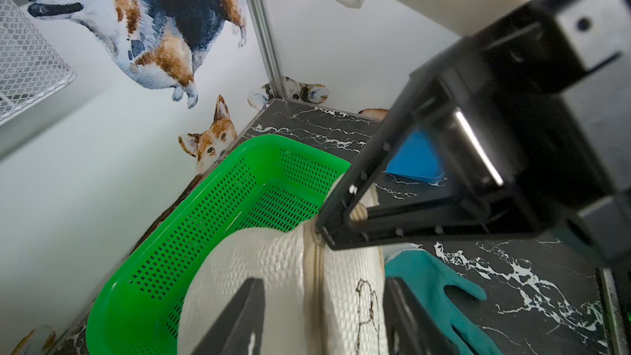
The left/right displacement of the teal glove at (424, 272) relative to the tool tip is 0.153 m to the right.
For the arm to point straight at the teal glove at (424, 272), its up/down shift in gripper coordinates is 0.275 m down.
